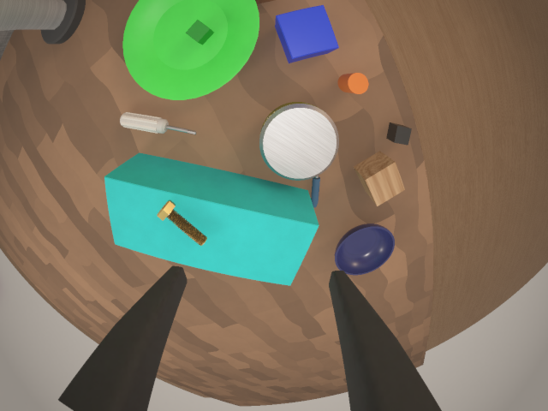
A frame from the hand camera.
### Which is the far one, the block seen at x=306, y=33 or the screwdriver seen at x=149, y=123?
the screwdriver

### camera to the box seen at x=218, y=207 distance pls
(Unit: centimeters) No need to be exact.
21cm

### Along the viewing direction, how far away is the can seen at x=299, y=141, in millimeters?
224mm

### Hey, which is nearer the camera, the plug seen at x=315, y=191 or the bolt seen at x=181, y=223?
the bolt

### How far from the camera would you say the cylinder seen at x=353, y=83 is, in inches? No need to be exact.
8in

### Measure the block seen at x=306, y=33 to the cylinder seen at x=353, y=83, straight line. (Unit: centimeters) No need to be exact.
7cm

